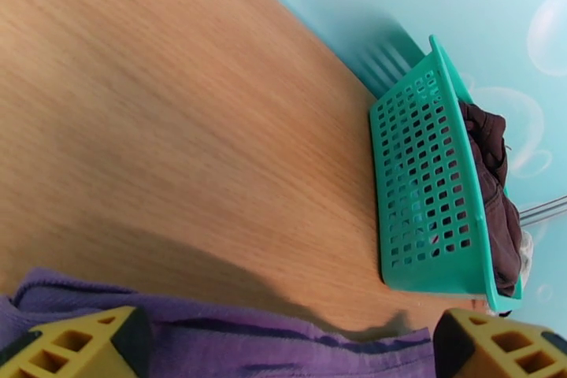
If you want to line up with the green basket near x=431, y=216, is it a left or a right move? right
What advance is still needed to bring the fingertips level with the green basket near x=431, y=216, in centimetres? approx. 14.3 centimetres
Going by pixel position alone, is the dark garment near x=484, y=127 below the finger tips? no
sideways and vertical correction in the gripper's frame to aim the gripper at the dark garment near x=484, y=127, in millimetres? right: 218 millimetres and down: 24 millimetres
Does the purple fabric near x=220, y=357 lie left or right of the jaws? left
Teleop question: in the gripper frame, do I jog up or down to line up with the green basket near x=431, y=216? down
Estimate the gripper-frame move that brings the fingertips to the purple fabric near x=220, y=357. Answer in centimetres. left: 3.3 centimetres, down: 3.4 centimetres and forward: 1.0 centimetres
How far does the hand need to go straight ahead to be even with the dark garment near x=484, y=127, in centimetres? approx. 26.3 centimetres
